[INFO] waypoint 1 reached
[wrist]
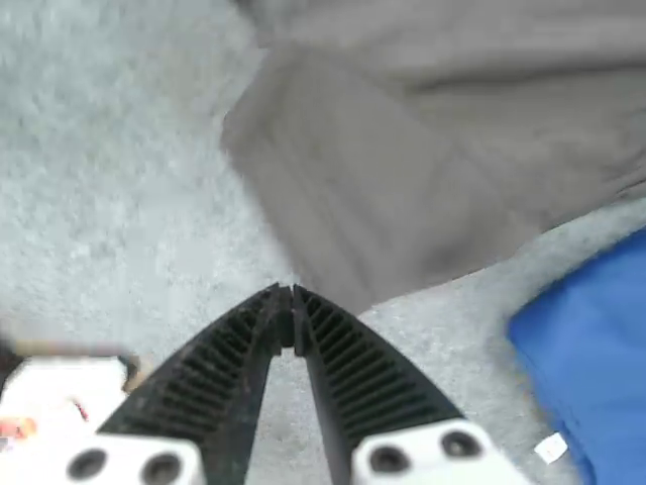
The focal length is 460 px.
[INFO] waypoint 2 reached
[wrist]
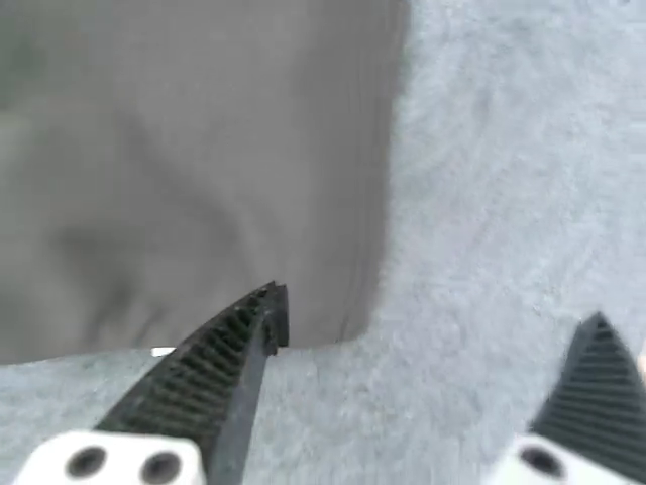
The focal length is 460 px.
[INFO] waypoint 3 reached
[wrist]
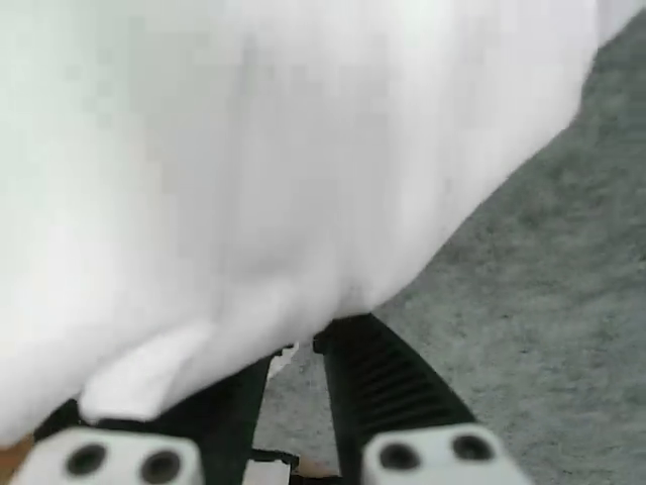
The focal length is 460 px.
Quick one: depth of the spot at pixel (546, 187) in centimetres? The depth is 12.1 centimeters.
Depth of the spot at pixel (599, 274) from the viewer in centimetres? The spot at pixel (599, 274) sits about 14.2 centimeters away.
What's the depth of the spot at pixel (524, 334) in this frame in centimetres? Somewhere near 16.5 centimeters.
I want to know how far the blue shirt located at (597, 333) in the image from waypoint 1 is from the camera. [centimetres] About 20.2 centimeters.
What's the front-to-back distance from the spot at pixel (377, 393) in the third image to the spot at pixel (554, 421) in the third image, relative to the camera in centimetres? Looks like 11.5 centimeters.
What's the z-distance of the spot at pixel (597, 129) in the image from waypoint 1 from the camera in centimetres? It's roughly 18.8 centimeters from the lens.
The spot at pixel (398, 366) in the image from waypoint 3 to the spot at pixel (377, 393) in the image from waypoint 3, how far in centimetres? That's roughly 1.0 centimeters.
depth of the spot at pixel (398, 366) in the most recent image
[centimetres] I'd say 10.1 centimeters.
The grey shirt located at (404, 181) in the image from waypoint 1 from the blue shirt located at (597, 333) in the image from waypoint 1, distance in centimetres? That's roughly 10.8 centimeters.
